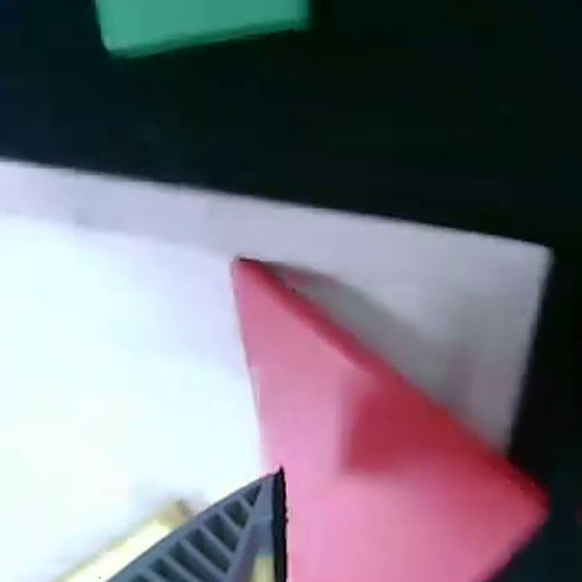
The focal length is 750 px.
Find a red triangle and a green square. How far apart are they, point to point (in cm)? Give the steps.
Red triangle: pixel (407, 513), depth ≈ 13.4 cm
Green square: pixel (138, 25), depth ≈ 12.7 cm
Offset across the image ≈ 9.5 cm
Depth offset = 13.4 - 12.7 = 0.7 cm
Straight-line distance = √(offset across the image² + depth offset²) = √(9.5² + 0.7²) = 9.5 cm
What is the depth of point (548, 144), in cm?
12.8
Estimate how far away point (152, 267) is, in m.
0.145
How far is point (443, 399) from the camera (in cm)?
14.1
